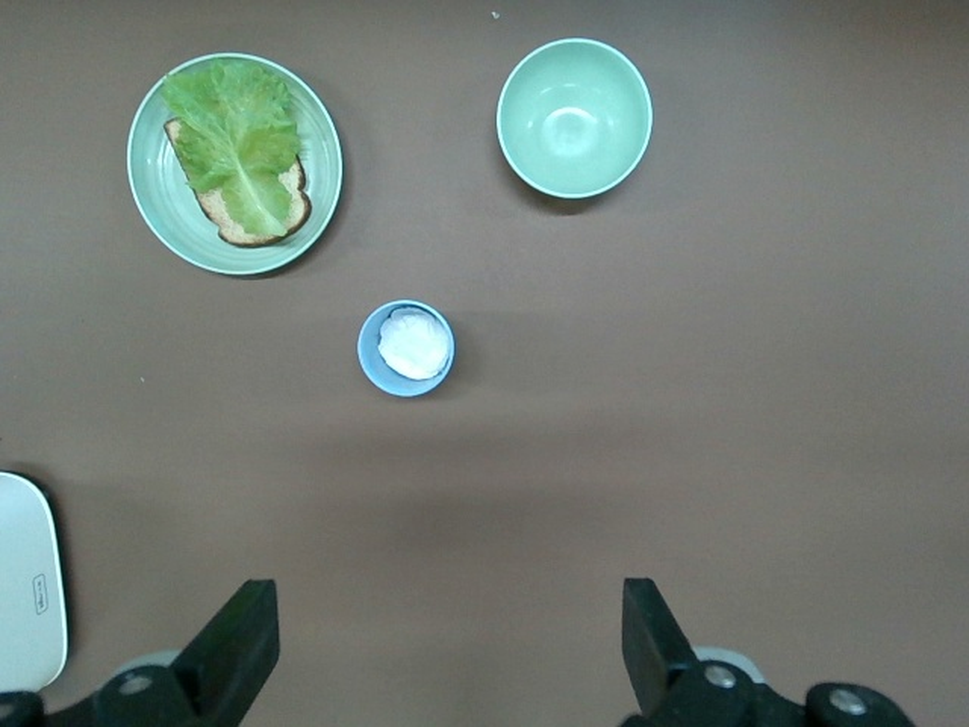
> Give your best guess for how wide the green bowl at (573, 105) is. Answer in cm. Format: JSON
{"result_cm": 13.5}
